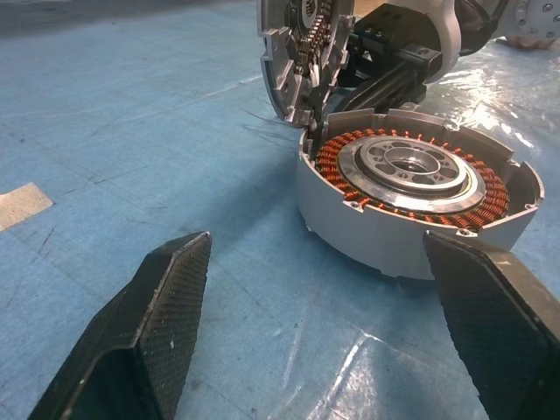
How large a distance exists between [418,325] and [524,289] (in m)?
0.05

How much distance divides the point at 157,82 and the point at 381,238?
0.23 metres

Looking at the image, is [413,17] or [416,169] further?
[413,17]

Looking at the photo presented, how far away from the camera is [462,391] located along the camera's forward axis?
97 millimetres

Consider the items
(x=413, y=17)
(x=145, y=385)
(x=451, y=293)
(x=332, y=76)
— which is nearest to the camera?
(x=145, y=385)

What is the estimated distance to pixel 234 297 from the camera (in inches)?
4.62

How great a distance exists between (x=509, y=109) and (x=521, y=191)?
7.05 inches

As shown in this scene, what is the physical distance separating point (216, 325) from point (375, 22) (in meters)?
0.21

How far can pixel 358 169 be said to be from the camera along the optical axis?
0.14m

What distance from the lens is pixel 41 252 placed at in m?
0.13

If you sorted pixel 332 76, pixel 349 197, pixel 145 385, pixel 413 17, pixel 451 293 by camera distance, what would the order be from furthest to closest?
pixel 413 17
pixel 332 76
pixel 349 197
pixel 451 293
pixel 145 385

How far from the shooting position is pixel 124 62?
0.973ft

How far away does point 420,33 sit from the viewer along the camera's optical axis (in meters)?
0.21

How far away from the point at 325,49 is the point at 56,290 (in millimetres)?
144

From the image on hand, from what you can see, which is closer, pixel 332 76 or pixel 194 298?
pixel 194 298

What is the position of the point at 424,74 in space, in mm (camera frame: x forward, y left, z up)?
(211, -90, 84)

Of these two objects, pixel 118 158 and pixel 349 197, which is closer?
pixel 349 197

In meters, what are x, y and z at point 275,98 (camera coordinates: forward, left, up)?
(0.118, 0.001, 0.039)

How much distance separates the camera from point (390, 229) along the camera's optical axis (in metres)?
0.11

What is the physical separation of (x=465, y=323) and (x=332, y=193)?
55 millimetres

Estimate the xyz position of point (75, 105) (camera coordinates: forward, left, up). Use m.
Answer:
(0.225, 0.133, 0.070)

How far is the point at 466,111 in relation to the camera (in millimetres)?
262

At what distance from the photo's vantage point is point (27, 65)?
11.02 inches
